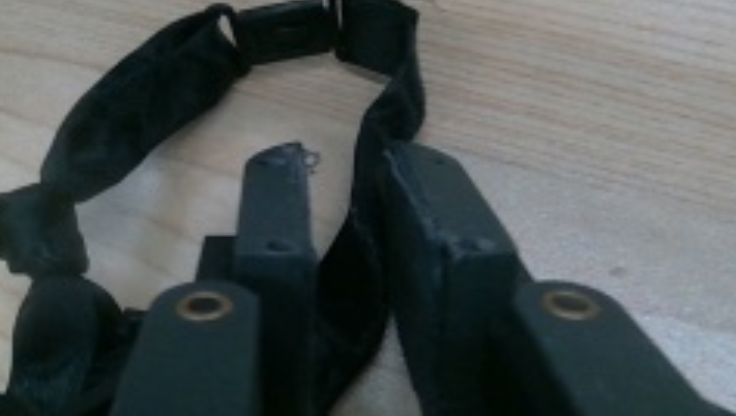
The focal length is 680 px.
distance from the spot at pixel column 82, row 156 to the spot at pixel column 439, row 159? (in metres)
It's about 0.051 m.
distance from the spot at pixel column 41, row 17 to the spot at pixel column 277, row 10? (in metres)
It's about 0.063 m.
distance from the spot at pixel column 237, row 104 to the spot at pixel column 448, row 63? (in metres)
It's about 0.040 m.
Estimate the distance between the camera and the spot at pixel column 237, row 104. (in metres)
Estimated at 0.126 m.
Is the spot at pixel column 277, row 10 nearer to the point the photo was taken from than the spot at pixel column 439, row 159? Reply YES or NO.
NO
